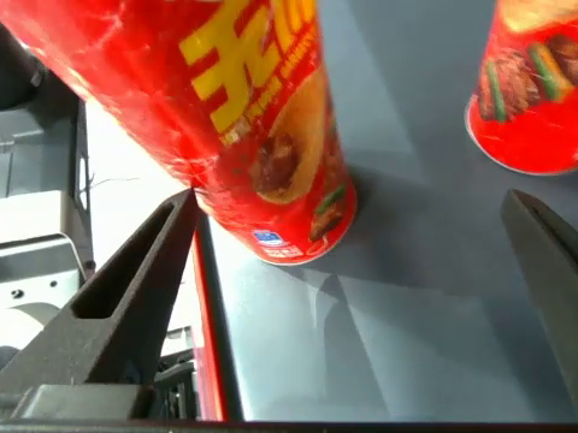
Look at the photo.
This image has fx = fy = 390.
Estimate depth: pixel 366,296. about 7.2 inches
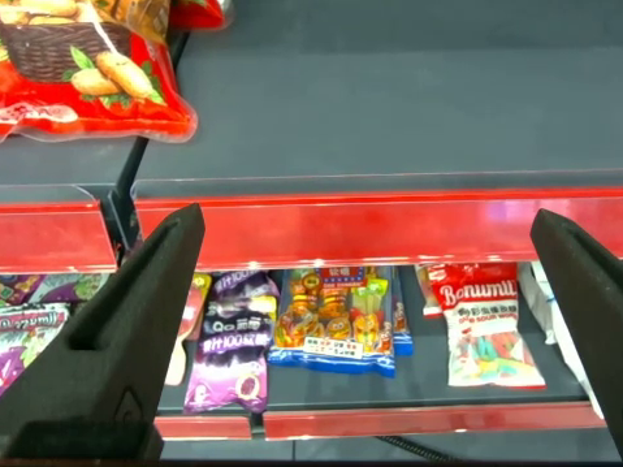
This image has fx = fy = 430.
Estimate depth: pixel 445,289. about 22.5 inches
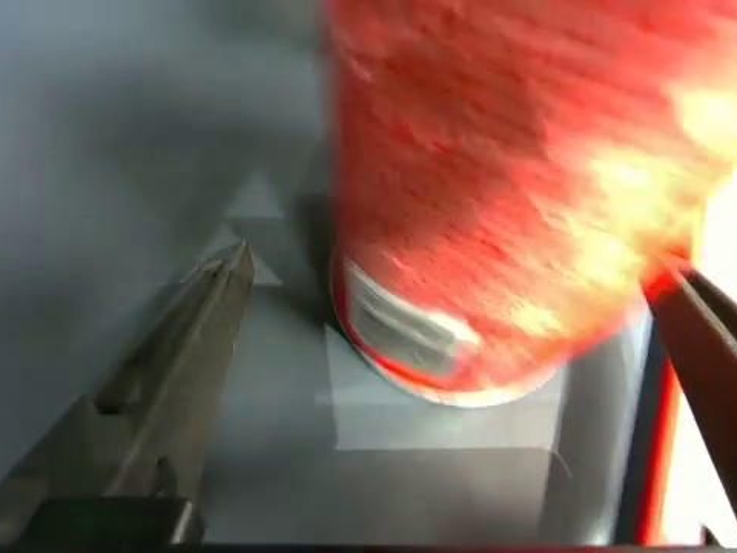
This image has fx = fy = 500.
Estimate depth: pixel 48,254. about 5.7 inches
